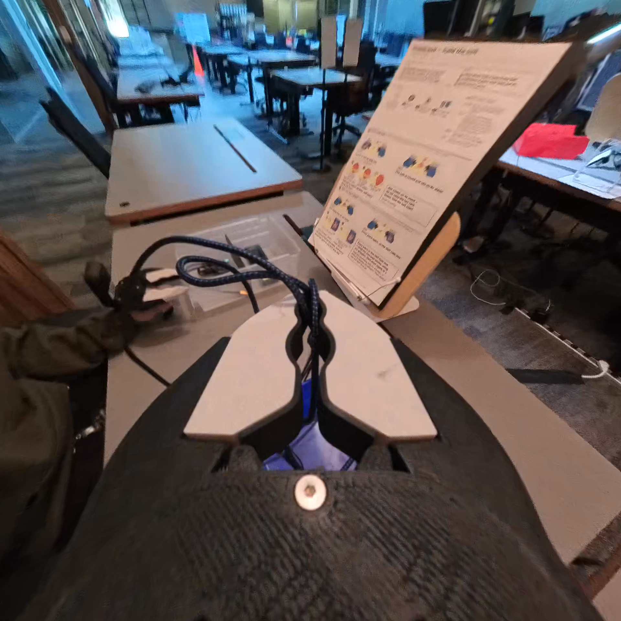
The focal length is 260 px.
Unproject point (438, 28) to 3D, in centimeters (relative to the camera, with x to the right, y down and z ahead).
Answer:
(71.8, -157.6, 145.9)

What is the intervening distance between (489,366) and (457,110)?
489mm

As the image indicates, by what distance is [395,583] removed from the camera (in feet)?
0.130

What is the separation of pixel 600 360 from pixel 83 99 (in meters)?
7.006

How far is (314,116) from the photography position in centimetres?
451.0

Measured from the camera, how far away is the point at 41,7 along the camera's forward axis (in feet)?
13.190

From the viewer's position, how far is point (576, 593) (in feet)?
0.138

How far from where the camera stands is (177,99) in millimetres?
2453

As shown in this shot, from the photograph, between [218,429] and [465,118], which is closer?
[218,429]

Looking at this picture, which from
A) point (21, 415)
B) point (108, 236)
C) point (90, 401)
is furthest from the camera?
point (108, 236)

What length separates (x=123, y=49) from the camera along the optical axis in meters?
4.509

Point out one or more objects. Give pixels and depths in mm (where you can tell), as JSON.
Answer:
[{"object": "clear bin", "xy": [242, 235]}, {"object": "blue bin", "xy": [312, 450], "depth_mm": 445}]

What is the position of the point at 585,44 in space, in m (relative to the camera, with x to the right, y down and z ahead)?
(0.346, -0.334, 0.327)

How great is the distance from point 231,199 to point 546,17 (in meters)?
6.022

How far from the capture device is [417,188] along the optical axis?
1.544 ft

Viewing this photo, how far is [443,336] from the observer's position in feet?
2.009

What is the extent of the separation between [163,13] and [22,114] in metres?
3.086
